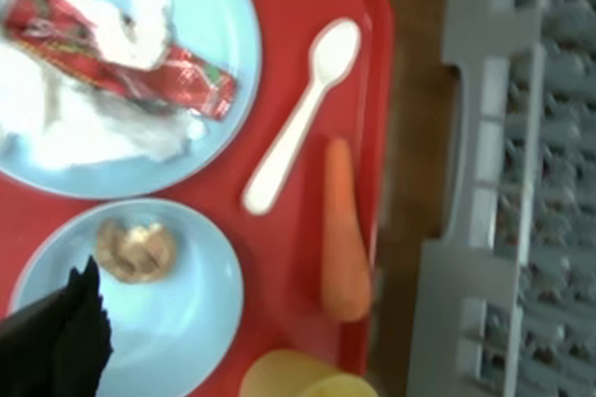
To reach the red wrapper located at [48, 27], the hand has to go left.
The left/right gap between the gripper fingers and the carrot located at [344, 270] measures 0.5 in left.
In camera coordinates, the red wrapper located at [48, 27] has a depth of 11.7 in.
Ignoring sideways offset, the carrot located at [344, 270] is ahead of the fingertips along the tool axis by 8.8 in.
